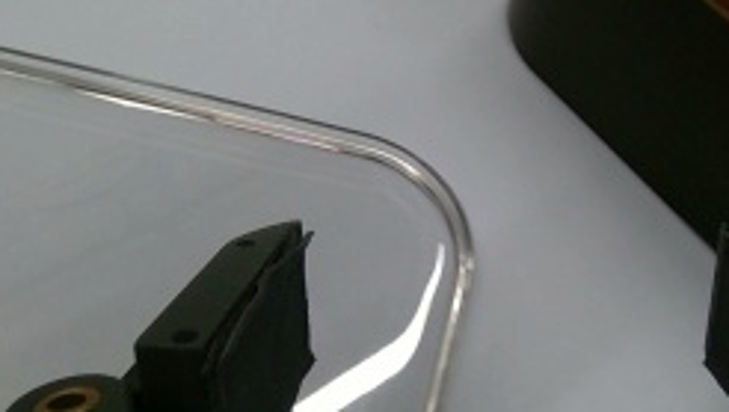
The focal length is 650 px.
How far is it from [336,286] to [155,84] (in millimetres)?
99

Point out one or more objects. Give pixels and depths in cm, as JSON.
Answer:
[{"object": "lid", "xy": [48, 200], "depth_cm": 20.5}, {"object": "tray wall", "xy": [656, 99], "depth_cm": 18.4}]

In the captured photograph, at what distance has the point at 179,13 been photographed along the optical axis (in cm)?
24.8

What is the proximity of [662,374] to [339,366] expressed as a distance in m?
0.089

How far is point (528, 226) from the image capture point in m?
0.194

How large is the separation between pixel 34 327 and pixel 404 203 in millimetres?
107

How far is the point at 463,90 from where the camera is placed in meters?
0.226

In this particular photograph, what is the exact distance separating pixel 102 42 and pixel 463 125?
130mm

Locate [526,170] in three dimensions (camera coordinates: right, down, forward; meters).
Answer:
(0.053, -0.012, 0.206)

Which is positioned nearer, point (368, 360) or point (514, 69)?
point (368, 360)

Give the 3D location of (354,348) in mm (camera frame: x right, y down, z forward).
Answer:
(-2, 39, 175)

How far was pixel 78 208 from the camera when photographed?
203mm

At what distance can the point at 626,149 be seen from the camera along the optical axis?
0.202 meters

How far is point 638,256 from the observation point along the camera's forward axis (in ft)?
0.612

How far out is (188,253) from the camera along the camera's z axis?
0.194m

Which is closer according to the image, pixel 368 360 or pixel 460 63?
pixel 368 360

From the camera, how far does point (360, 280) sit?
0.612 feet
